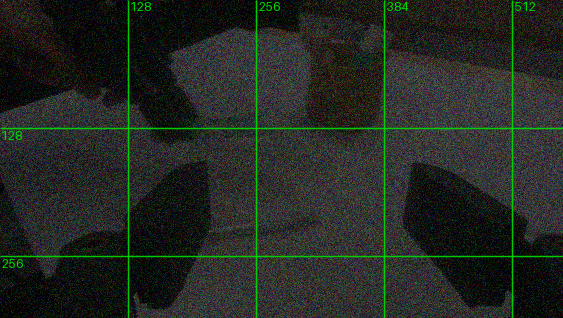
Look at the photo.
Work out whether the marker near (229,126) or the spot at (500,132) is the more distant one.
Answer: The spot at (500,132)
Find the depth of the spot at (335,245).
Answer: 21.8 cm
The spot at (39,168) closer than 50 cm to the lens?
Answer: Yes
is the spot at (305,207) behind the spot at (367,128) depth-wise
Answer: No
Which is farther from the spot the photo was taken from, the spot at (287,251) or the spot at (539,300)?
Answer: The spot at (287,251)
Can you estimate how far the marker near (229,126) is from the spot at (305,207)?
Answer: 9.5 cm
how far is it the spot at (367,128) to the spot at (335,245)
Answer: 16.1 cm
